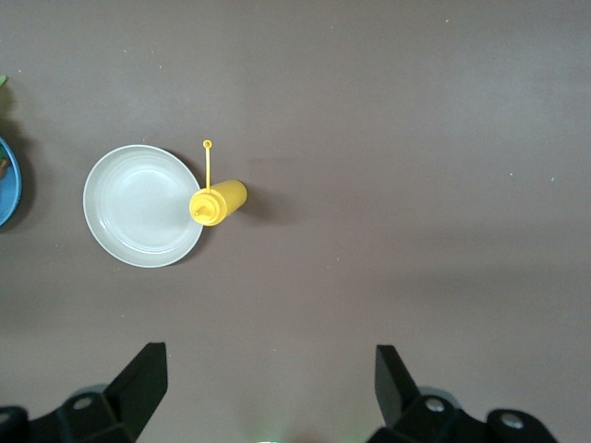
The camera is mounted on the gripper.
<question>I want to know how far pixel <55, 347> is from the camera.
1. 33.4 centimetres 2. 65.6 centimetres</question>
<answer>2</answer>
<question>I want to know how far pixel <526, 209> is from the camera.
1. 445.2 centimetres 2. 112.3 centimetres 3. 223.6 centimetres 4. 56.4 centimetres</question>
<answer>4</answer>
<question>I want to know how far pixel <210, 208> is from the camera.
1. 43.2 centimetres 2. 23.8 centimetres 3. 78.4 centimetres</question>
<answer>1</answer>
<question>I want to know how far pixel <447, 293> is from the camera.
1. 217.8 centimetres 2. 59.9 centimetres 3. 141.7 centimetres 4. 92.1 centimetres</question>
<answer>2</answer>
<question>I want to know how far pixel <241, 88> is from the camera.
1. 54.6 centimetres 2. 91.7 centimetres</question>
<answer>1</answer>
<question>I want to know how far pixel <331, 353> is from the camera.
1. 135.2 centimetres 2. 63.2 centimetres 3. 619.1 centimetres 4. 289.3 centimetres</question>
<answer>2</answer>
